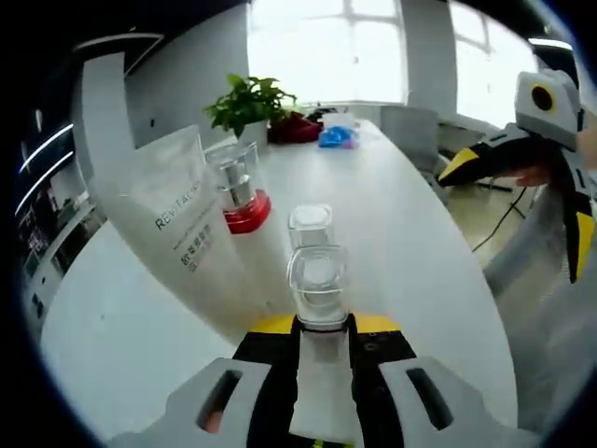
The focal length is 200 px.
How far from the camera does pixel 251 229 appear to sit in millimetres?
116

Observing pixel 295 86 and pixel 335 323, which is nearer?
pixel 335 323

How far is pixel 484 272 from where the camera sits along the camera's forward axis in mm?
202

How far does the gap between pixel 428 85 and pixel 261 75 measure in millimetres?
1816

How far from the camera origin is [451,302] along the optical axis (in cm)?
17.9

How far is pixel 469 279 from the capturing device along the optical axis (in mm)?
197

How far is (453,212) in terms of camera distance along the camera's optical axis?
151.5cm

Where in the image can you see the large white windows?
[374,36]

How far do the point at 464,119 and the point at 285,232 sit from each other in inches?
100.35

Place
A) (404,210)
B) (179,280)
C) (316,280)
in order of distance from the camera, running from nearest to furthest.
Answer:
(179,280), (316,280), (404,210)

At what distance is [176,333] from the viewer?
16.7cm

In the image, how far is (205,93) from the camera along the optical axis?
1.67 metres

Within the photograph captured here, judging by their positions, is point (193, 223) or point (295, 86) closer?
point (193, 223)

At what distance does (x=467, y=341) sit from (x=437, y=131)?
4.954 feet

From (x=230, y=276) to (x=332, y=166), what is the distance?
19.14 inches

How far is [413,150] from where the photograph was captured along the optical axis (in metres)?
1.27

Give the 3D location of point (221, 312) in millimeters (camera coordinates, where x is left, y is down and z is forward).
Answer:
(48, 41, 84)

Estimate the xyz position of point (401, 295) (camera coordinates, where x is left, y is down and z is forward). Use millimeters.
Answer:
(-94, 73, 200)
